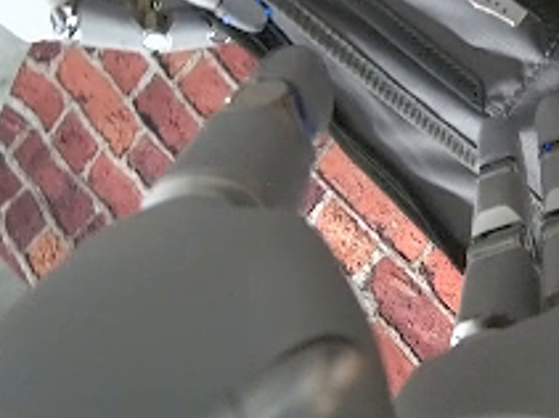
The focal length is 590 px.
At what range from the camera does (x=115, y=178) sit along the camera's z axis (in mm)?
999

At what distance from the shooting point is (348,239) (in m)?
0.792

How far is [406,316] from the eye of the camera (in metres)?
0.748

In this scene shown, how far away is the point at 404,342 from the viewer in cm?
75.1

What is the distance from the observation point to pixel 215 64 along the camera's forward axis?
0.896 meters

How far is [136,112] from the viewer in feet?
3.202

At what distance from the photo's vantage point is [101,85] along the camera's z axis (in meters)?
1.015
